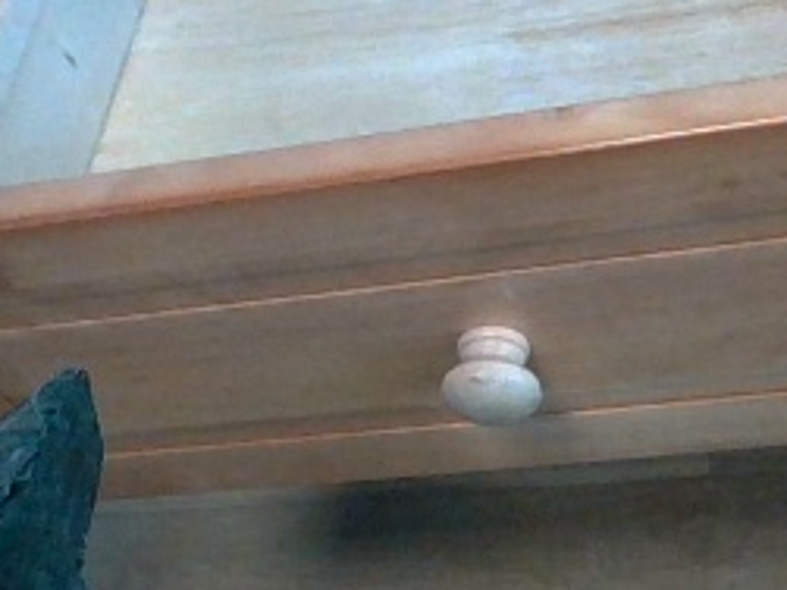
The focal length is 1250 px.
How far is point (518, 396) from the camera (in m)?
0.308
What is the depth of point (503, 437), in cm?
35.7
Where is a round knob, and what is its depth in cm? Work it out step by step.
Pixel: (493, 390)
Edges: (492, 327), (492, 422)
Size in the image = 422 - 327 = 95 px
True size ≈ 2.3 cm
Depth = focal length × true size / size in the image = 1250 × 2.3 / 95 = 30.3 cm
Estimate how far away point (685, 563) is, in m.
0.610
